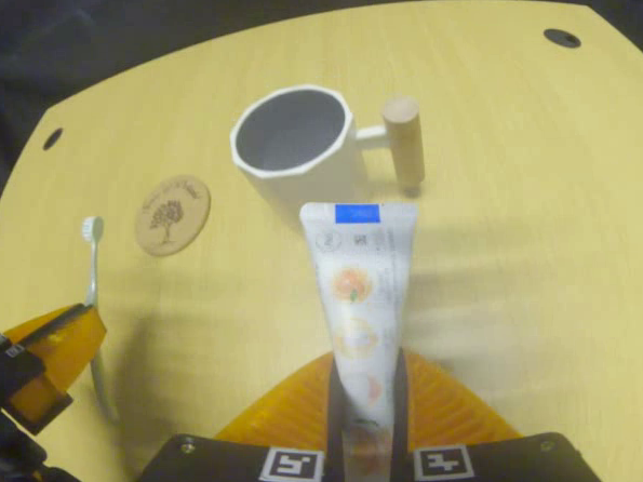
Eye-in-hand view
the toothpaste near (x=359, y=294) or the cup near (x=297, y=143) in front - The toothpaste.
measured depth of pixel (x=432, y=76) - 31.1 centimetres.
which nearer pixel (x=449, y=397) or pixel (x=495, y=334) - Pixel (x=449, y=397).
